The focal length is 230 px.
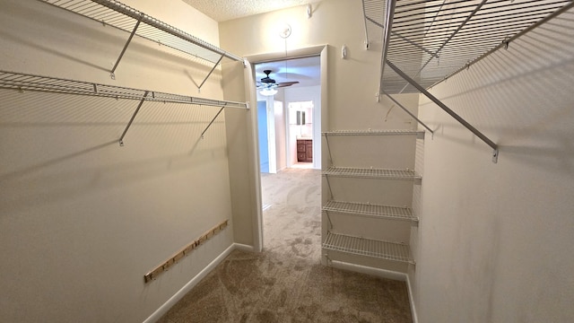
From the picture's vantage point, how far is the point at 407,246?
202 cm

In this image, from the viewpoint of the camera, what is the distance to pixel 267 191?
4824 mm

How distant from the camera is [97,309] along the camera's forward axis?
4.42 feet

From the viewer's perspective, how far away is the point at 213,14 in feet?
6.85

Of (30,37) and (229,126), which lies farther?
(229,126)

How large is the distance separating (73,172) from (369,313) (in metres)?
2.12

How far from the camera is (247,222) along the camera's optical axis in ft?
8.39

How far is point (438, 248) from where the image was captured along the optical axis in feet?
3.88

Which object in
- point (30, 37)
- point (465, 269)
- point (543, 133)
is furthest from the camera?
point (30, 37)

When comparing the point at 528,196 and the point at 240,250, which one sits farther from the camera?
the point at 240,250

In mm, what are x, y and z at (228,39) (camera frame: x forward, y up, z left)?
(2252, 1170, 565)

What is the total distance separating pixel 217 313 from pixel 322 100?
1.92 metres

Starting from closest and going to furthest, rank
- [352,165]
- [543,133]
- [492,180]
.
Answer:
[543,133] → [492,180] → [352,165]

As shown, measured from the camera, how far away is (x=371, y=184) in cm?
205

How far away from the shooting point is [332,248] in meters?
2.07

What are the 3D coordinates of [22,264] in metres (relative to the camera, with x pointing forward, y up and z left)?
(1.05, -0.46, 1.18)

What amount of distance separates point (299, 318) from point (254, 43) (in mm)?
2346

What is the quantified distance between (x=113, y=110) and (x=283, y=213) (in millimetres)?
2776

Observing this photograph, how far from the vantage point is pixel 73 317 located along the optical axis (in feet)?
4.06

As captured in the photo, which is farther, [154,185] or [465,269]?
[154,185]

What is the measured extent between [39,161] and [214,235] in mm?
1511

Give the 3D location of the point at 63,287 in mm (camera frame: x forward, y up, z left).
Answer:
(1192, -642, 1140)

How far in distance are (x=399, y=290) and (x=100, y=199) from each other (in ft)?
7.57
